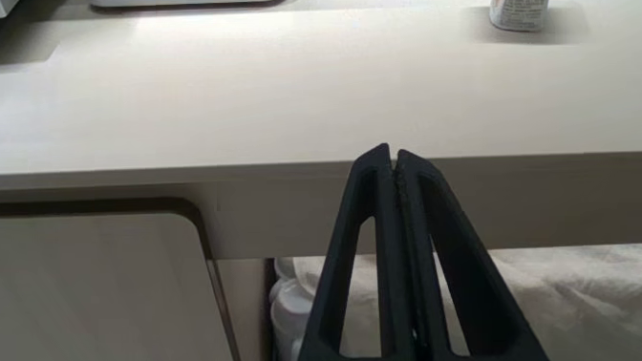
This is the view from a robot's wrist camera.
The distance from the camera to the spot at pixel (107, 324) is 52.1 cm.
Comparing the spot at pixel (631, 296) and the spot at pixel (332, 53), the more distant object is the spot at pixel (631, 296).
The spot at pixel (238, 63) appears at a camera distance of 50.6 cm.
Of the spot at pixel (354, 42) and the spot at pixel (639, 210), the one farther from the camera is the spot at pixel (354, 42).
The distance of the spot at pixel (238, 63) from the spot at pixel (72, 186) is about 16.4 cm.
